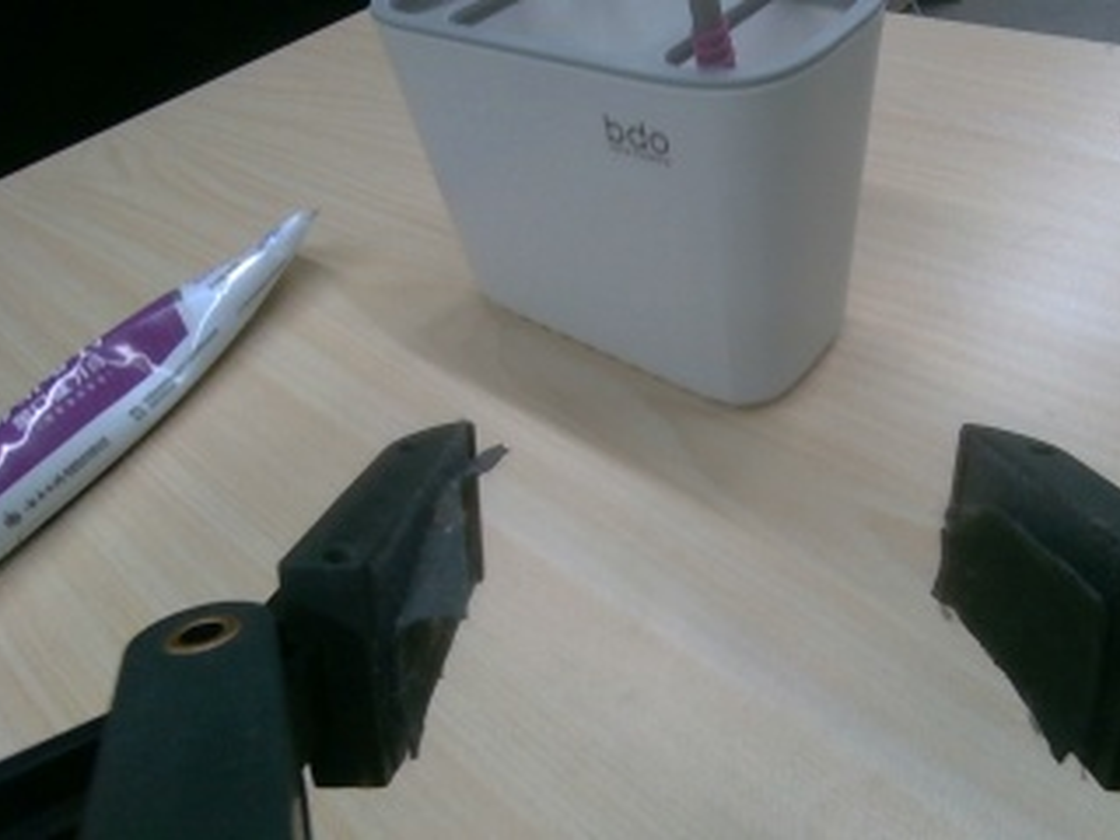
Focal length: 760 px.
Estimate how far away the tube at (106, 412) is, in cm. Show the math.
Physical span ≈ 3.7 cm
Endpoints: (63, 362), (131, 442)
Apparent span = √((131 − 63)² + (442 − 362)²) = 105 px
Distance = focal length × physical span / apparent span = 760 × 3.7 / 105 = 26.8 cm
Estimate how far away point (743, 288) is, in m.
0.213
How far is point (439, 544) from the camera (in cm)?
8.4
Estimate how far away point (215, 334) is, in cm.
29.3
